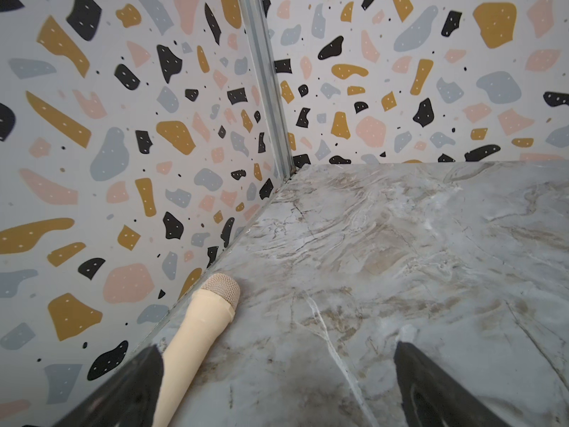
Depth to the beige microphone at (200,332), please. In centimetres, please. Digits only.

21.9

How far does the camera sit from the surface at (435,272) (centimetres)? Digits only.

25.8

The surface at (392,215) and the surface at (20,170): which of them is farther from the lens?

surface at (392,215)

Let me check the distance from the surface at (496,43) to the beige microphone at (200,332). In centimetres, please. Digits only.

53.0

distance camera the surface at (505,100)
In centimetres, please. Digits only.

38.8

what depth is the surface at (413,305) at
In centimetres, please. Digits only.

23.3

